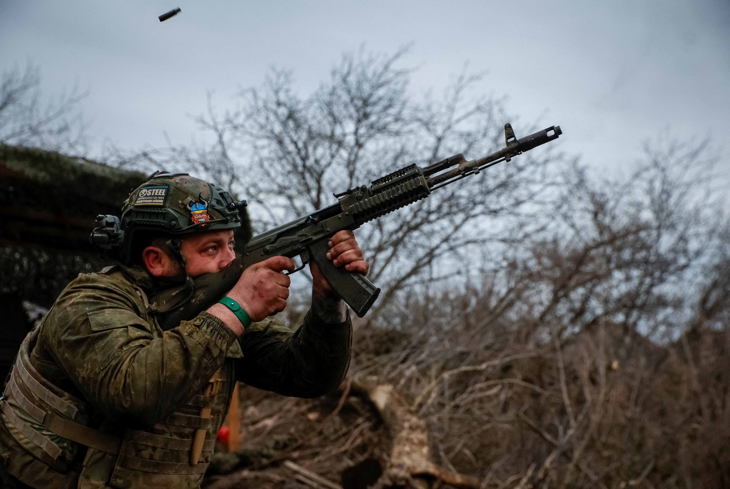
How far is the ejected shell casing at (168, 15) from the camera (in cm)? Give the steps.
Edge pixels: (159, 19), (180, 9)
Real span ~ 13.6 cm
Apparent span = sqrt((180 - 159)**2 + (19 - 9)**2) = 23 px
Focal length ~ 610 px
Distance from the camera = focal length * real span / apparent span = 610 * 13.6 / 23 = 360.7 cm
